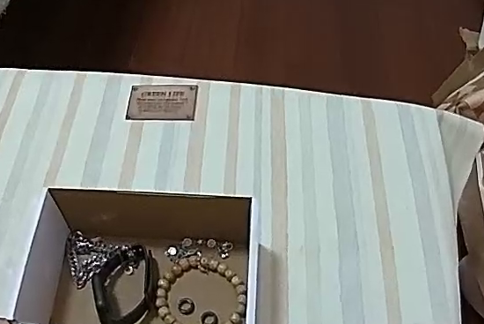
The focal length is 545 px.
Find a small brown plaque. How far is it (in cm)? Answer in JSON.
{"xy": [161, 102], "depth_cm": 57.4}
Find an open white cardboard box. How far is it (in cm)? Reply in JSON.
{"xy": [30, 255], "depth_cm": 38.6}
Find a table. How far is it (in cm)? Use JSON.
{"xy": [356, 183], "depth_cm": 52.5}
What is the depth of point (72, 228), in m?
0.47
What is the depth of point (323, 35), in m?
1.35
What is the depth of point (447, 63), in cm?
131.7
